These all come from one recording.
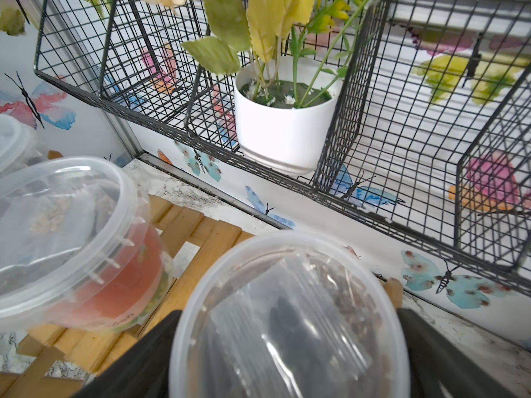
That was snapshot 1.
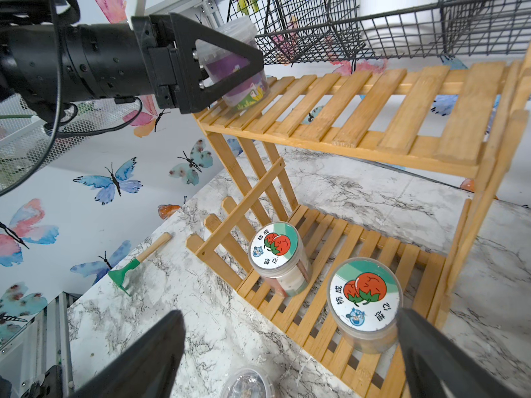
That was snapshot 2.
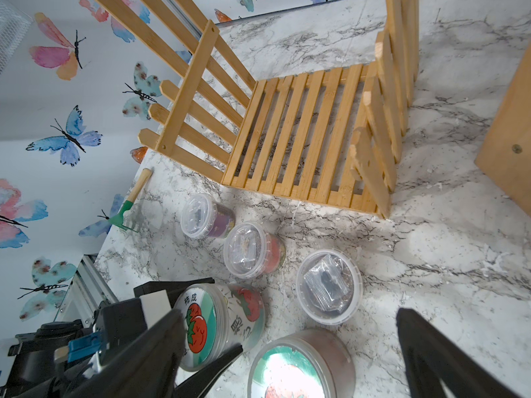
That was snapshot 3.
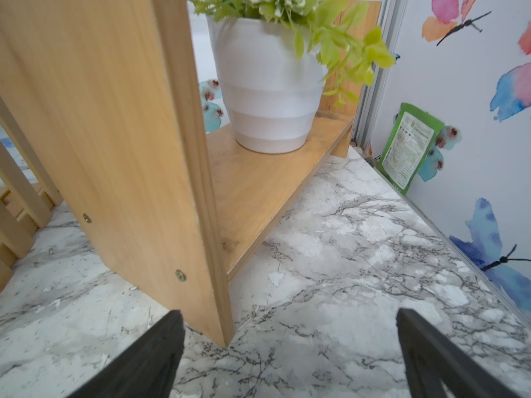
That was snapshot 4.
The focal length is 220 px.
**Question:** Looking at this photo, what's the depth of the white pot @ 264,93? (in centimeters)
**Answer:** 20.6 centimetres.

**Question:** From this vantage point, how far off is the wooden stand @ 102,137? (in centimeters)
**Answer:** 11.1 centimetres.

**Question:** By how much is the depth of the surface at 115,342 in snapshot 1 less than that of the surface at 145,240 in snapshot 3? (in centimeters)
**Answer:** 41.1 centimetres.

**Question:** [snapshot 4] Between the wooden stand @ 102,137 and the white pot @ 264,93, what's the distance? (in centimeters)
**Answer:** 13.7 centimetres.

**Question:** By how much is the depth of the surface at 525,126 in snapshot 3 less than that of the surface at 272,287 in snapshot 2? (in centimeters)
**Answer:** 21.4 centimetres.

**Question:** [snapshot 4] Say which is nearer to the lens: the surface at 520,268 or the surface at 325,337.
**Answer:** The surface at 325,337.

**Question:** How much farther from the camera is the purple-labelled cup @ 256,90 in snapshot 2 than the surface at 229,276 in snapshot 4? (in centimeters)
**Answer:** 9.4 centimetres.

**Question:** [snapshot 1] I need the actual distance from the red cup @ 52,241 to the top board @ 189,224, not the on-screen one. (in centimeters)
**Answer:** 8.1 centimetres.

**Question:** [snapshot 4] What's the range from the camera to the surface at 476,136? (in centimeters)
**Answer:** 27.0 centimetres.

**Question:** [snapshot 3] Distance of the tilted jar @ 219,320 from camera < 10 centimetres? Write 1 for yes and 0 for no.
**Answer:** 0

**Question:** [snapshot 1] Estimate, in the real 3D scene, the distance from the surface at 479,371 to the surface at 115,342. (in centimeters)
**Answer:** 16.3 centimetres.

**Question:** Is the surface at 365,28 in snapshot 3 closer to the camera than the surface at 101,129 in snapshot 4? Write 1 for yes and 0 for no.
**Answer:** 0

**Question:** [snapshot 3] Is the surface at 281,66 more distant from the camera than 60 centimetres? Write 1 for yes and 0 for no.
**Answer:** 0

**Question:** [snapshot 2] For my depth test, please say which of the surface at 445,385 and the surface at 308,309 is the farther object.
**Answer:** The surface at 308,309.

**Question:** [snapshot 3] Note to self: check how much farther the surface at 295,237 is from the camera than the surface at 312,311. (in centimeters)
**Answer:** 10.5 centimetres.

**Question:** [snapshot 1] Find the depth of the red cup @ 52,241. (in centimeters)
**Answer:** 9.6 centimetres.

